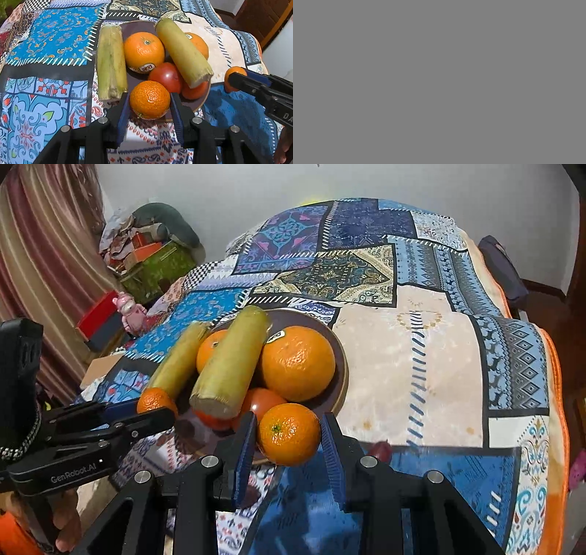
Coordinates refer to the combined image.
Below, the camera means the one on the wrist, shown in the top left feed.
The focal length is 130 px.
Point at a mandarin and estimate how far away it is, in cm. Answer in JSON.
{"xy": [150, 100], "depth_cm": 10.3}
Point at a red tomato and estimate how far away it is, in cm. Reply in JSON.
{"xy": [166, 79], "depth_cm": 15.1}
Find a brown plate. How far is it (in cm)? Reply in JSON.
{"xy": [194, 106], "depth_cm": 17.4}
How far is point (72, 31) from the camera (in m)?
0.22
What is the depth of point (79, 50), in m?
0.20
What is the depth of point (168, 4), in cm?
41.6
